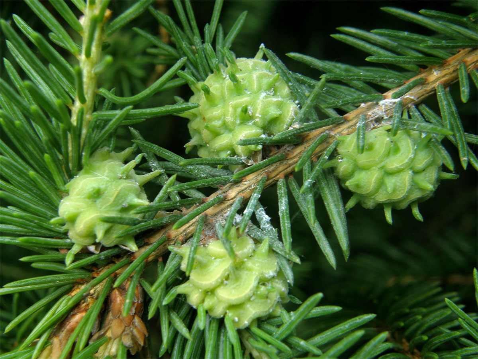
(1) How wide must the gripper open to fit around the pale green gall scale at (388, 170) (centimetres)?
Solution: 1.8 cm
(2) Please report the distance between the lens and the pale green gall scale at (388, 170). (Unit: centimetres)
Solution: 7.4 cm
